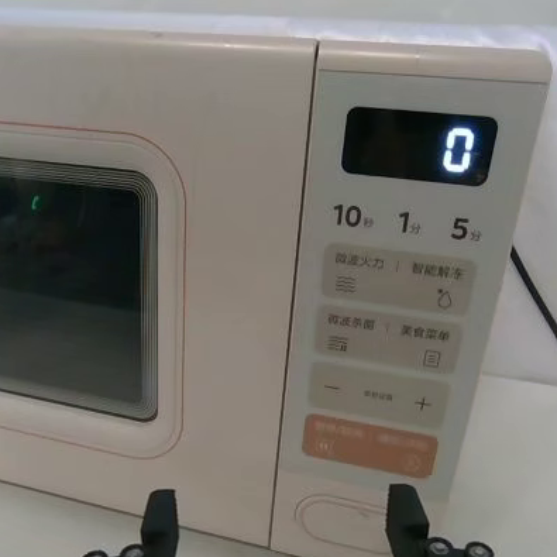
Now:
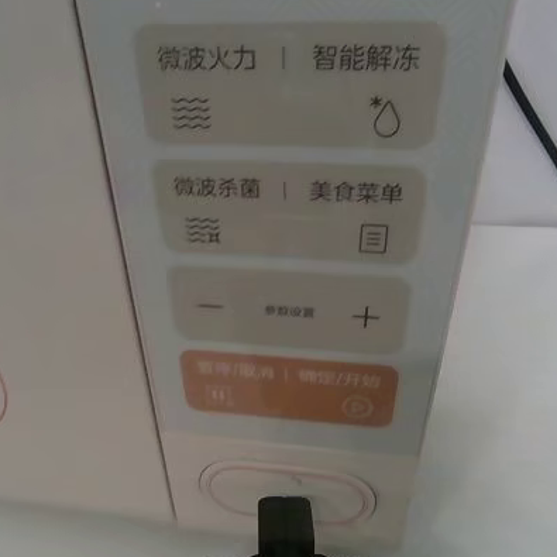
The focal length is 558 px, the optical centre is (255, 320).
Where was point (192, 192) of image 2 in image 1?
[337, 322]
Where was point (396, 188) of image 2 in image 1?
[446, 333]
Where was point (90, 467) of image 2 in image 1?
[220, 493]
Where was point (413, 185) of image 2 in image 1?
[455, 333]
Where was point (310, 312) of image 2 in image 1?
[390, 397]
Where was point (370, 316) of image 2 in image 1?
[425, 403]
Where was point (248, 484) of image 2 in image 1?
[329, 515]
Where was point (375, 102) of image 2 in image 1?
[440, 291]
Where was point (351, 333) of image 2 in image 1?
[413, 413]
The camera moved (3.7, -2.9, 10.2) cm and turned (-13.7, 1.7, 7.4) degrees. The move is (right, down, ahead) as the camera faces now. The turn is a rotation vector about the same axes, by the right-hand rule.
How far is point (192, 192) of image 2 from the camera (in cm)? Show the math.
Same point in image 1: (337, 322)
Lens distortion: small
Without the rotation = (337, 322) rotated by (13.7, -1.7, -7.4) degrees = (313, 177)
Shift in x = 313 - 192 = 121 px
Pixels from centre = 313 - 255 = 58 px
Depth = (focal length * move right - pixels from centre * move ahead) / shift = (558 * 3.7 - 58 * 10.2) / 121 = (2064.6 - 591.6) / 121 = 1473 / 121 = 12.2 cm
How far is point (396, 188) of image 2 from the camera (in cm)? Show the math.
Same point in image 1: (446, 333)
Lens distortion: small
Without the rotation = (446, 333) rotated by (13.7, -1.7, -7.4) degrees = (424, 174)
Shift in x = 424 - 396 = 28 px
Pixels from centre = 424 - 255 = 169 px
Depth = (focal length * move right - pixels from centre * move ahead) / shift = (558 * 3.7 - 169 * 10.2) / 28 = (2064.6 - 1723.8) / 28 = 340.8 / 28 = 12.2 cm
